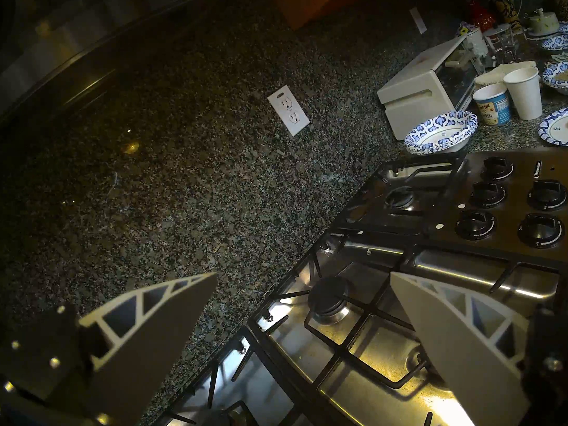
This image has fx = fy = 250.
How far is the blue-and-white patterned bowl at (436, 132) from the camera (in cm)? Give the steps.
Real span ≈ 18.3 cm
Edges: (405, 146), (476, 118)
Span in pixels = √((476 − 405)² + (146 − 118)²) = 76 px
Distance from the camera = focal length × real span / span in pixels = 250 × 18.3 / 76 = 60.2 cm
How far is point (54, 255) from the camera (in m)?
0.376
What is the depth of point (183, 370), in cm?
50.5
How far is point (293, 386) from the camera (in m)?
0.344
